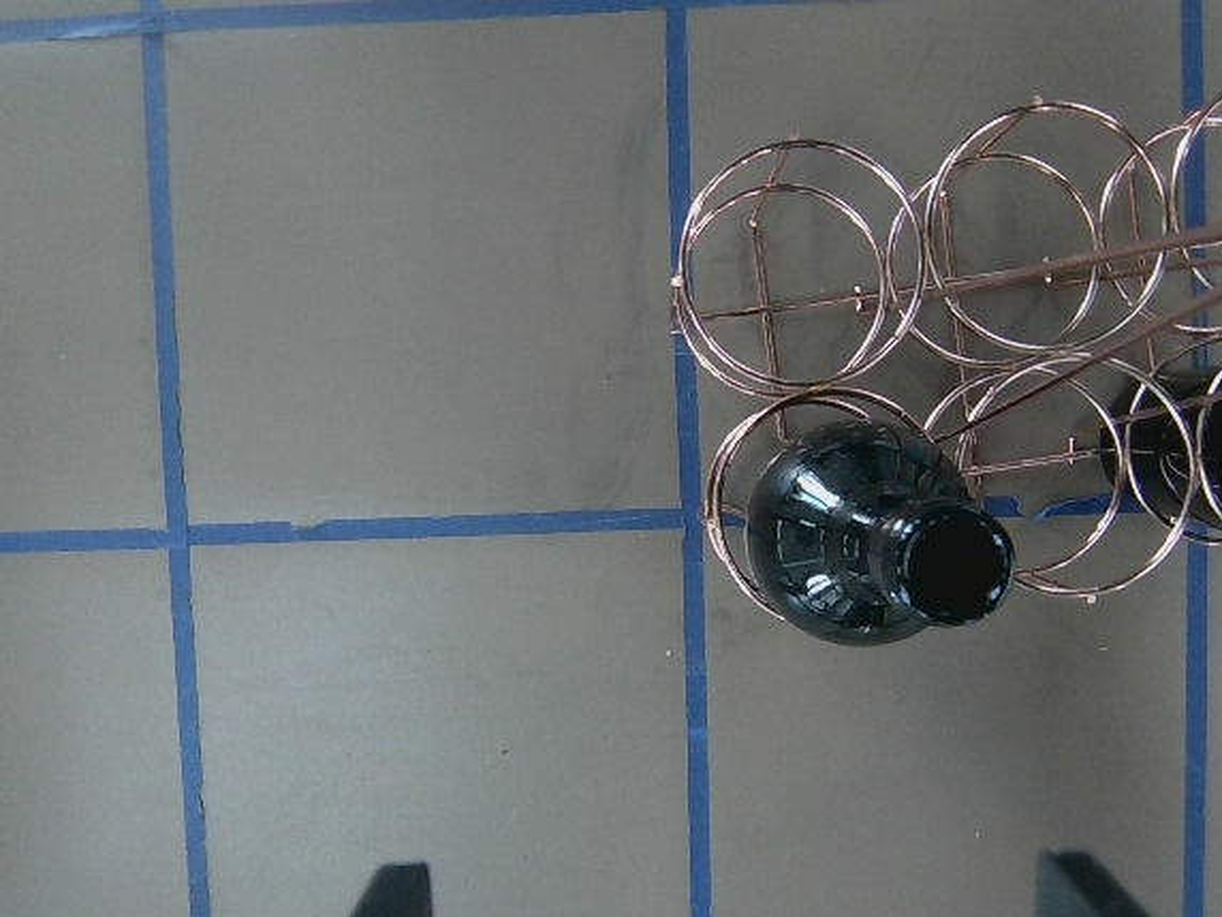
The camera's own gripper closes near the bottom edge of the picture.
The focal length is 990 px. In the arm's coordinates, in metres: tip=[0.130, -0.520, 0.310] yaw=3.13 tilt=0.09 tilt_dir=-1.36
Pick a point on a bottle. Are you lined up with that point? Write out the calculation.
Bottle: at (870, 544)
Where the gripper would land: (695, 629)
Offset right in the picture ≈ 0.040 m
Offset up in the picture ≈ 0.049 m
Picture right, in the arm's axes = (cos(yaw), sin(yaw)) = (cos(3.13), sin(3.13)) = (-1.000, 0.012)
Picture up, in the arm's axes = (-sin(yaw), cos(yaw)) = (-0.012, -1.000)
Move = offset right · picture right + offset up · picture up = 0.040 · (-1.000, 0.012) + 0.049 · (-0.012, -1.000) = (-0.041, -0.049) m
Goal = tip + move = (0.130, -0.520) + (-0.041, -0.049) = (0.089, -0.569) m
Length of the move = √((-0.041)² + (-0.049)²) = 0.064 m
Lined up (within 0.02 m)? 0.064 ≥ 0.02, so no
